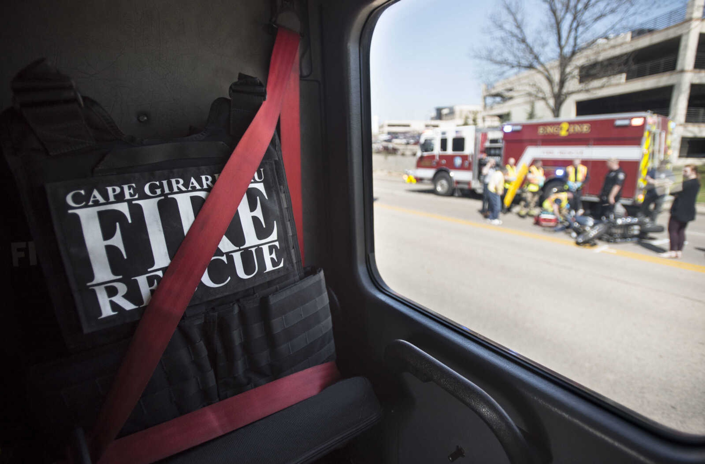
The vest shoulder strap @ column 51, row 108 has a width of 6 cm.
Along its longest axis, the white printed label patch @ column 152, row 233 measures 26 cm.
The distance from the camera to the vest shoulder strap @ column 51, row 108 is 49 cm.
